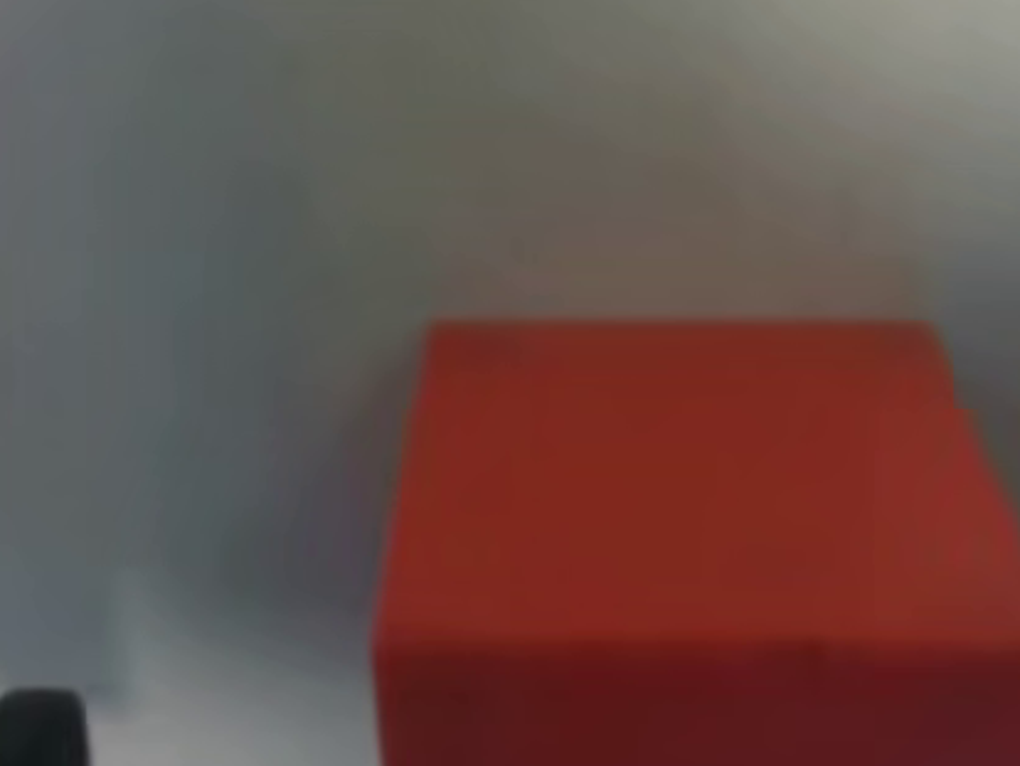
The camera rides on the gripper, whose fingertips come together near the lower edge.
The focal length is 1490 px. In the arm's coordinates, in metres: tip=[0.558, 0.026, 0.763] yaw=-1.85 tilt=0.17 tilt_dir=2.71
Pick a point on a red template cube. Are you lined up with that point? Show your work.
Red template cube: at (720, 651)
Going straight down, the gripper lands at: (613, 742)
Gap right in the image ≈ 0.006 m
Gap up in the image ≈ 0.025 m
Image right, in the arm's axes = (cos(yaw), sin(yaw)) = (cos(-1.85), sin(-1.85)) = (-0.276, -0.961)
Image up, in the arm's axes = (-sin(yaw), cos(yaw)) = (0.961, -0.276)
Move = gap right × image right + gap up × image up = 0.006 × (-0.276, -0.961) + 0.025 × (0.961, -0.276) = (0.022, -0.013) m
Target = tip + move = (0.558, 0.026) + (0.022, -0.013) = (0.580, 0.013) m
Distance to move = √(0.022² + (-0.013)²) = 0.026 m
Lined up (within 0.02 m)? 0.026 ≥ 0.02, so no
